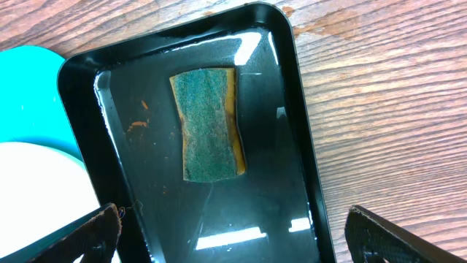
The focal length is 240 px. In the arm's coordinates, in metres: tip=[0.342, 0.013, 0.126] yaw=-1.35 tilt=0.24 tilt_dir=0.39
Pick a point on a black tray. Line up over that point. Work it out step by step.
Black tray: pixel (182, 212)
Spot straight below the gripper: (237, 146)
Error right in the image ≈ -0.056 m
Error up in the image ≈ -0.075 m
Image right, in the arm's axes = (cos(yaw), sin(yaw)) = (cos(-1.35), sin(-1.35)) = (0.219, -0.976)
Image up, in the arm's axes = (-sin(yaw), cos(yaw)) = (0.976, 0.219)
Move = error right · image right + error up · image up = -0.056 · (0.219, -0.976) + (-0.075) · (0.976, 0.219) = (-0.085, 0.038) m
Target = tip + move = (0.342, 0.013) + (-0.085, 0.038) = (0.257, 0.051) m
Distance to move = √((-0.085)² + 0.038²) = 0.093 m
Lined up before moving (within 0.02 m)? 0.093 ≥ 0.02, so no
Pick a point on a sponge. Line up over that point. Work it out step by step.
Sponge: pixel (203, 87)
Spot straight below the gripper: (237, 146)
Error right in the image ≈ -0.027 m
Error up in the image ≈ 0.051 m
Image right, in the arm's axes = (cos(yaw), sin(yaw)) = (cos(-1.35), sin(-1.35)) = (0.219, -0.976)
Image up, in the arm's axes = (-sin(yaw), cos(yaw)) = (0.976, 0.219)
Move = error right · image right + error up · image up = -0.027 · (0.219, -0.976) + 0.051 · (0.976, 0.219) = (0.044, 0.038) m
Target = tip + move = (0.342, 0.013) + (0.044, 0.038) = (0.386, 0.051) m
Distance to move = √(0.044² + 0.038²) = 0.058 m
Lined up before moving (within 0.02 m)? 0.058 ≥ 0.02, so no
